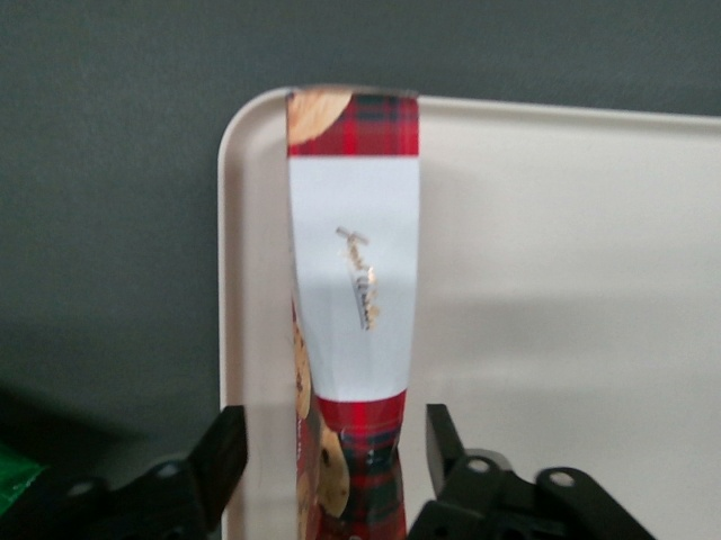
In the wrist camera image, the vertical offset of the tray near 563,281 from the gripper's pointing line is 3.8 cm up.
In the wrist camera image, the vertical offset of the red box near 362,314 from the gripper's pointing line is 4.9 cm up.
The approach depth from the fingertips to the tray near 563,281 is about 7.0 cm.
